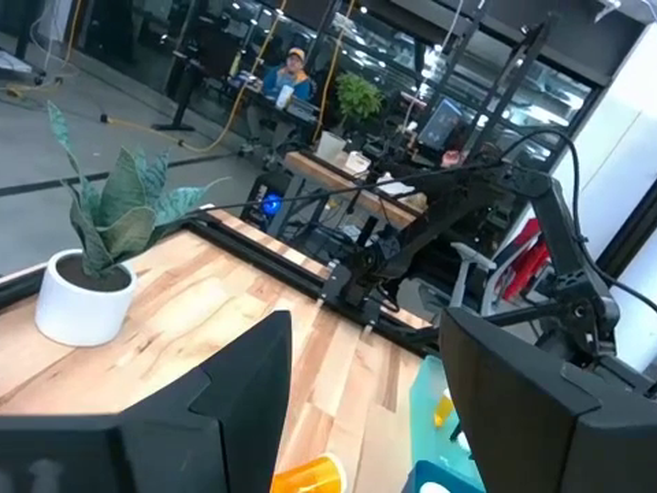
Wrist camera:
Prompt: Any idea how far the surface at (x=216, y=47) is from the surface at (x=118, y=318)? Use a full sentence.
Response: The distance from the surface at (x=216, y=47) to the surface at (x=118, y=318) is 411.8 centimetres.

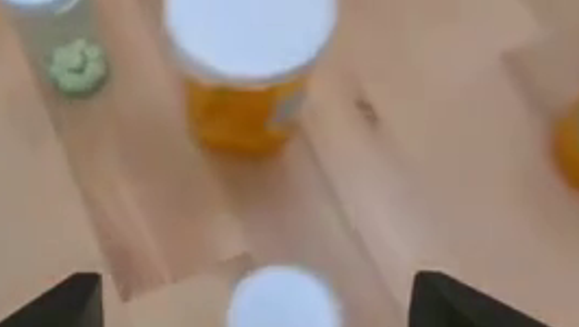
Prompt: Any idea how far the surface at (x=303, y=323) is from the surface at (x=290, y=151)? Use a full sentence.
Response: The distance from the surface at (x=303, y=323) to the surface at (x=290, y=151) is 8.3 centimetres.

